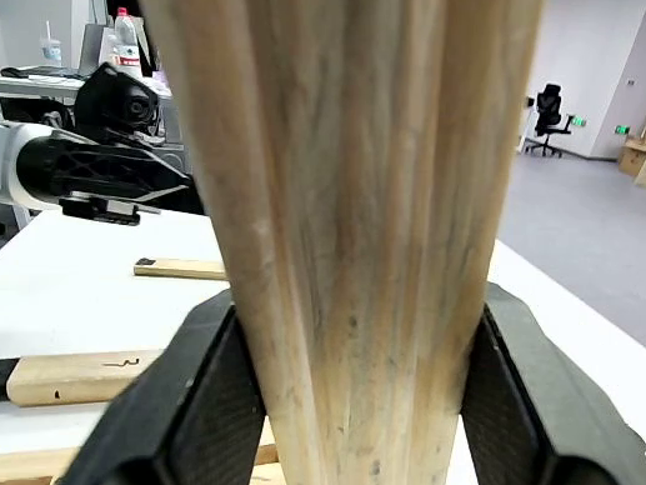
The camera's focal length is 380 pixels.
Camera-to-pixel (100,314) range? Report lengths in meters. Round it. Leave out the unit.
0.40

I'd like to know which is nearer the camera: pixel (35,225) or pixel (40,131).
pixel (40,131)

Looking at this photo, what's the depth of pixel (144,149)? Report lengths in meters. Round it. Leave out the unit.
0.26

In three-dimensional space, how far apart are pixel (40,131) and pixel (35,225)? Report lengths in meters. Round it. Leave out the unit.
0.34

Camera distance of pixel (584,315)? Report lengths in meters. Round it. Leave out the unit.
0.47

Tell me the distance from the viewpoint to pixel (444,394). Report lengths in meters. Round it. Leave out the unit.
0.07

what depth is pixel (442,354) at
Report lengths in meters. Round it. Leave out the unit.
0.07

